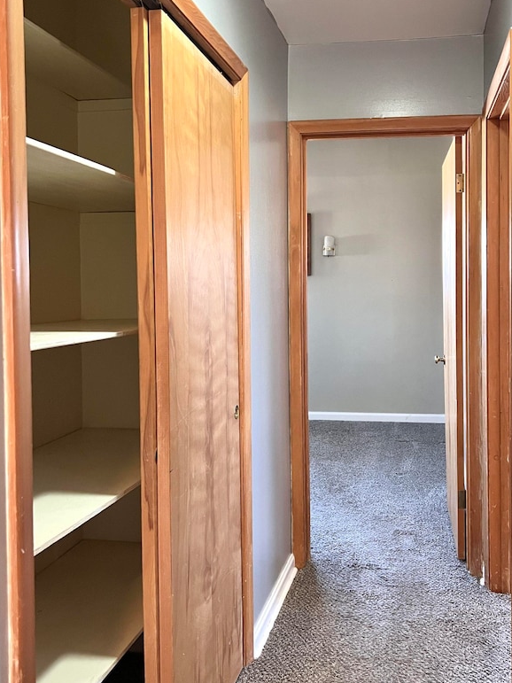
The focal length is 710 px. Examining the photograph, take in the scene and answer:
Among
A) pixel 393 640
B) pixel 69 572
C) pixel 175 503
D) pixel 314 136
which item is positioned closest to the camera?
pixel 175 503

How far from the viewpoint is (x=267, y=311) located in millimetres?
2797

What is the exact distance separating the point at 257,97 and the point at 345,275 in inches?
153

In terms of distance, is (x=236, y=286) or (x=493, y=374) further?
(x=493, y=374)

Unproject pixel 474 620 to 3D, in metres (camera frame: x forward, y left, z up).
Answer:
(2.73, -0.84, -1.07)

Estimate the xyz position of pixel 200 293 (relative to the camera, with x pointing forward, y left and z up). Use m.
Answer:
(1.94, 0.15, 0.13)

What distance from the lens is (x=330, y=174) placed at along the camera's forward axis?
20.8 feet

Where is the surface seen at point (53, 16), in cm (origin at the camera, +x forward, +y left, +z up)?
(218, 62, 100)

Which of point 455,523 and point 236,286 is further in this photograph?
point 455,523

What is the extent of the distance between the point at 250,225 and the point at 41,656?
1481 mm

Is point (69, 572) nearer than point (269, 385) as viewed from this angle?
Yes

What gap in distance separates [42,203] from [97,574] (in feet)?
3.67

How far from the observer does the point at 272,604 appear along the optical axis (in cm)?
280

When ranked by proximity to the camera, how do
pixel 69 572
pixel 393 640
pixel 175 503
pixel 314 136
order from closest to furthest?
pixel 175 503 < pixel 69 572 < pixel 393 640 < pixel 314 136

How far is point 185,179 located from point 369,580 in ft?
6.81

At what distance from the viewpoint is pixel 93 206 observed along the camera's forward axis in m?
2.19

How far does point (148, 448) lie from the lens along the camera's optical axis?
1703mm

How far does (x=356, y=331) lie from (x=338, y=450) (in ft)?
4.41

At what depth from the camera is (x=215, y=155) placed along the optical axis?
2074 mm

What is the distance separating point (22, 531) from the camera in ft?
3.51

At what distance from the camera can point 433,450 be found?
5399 millimetres

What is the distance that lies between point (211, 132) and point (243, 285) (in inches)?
21.0

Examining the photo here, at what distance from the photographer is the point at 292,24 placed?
2.96m
